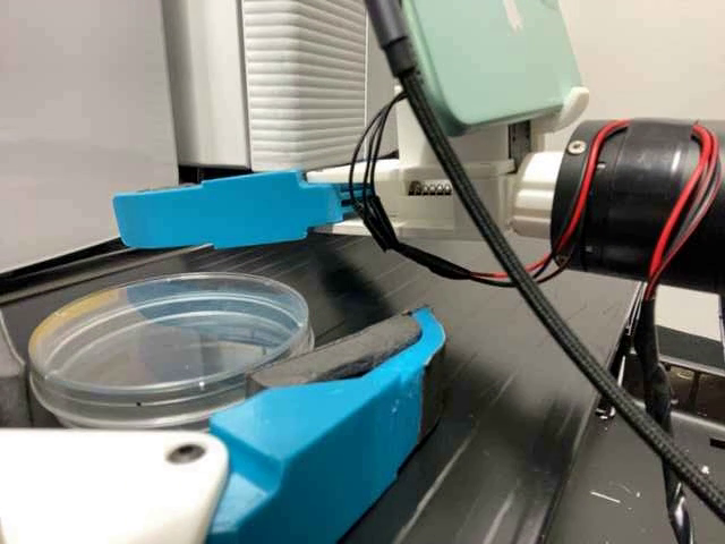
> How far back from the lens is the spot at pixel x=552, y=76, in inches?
7.8 in
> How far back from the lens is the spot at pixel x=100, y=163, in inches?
12.4 in
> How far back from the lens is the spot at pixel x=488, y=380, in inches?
7.4 in
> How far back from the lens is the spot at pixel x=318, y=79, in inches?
15.8 in
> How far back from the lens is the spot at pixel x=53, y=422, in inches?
6.0 in
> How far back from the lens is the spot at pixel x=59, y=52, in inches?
11.1 in
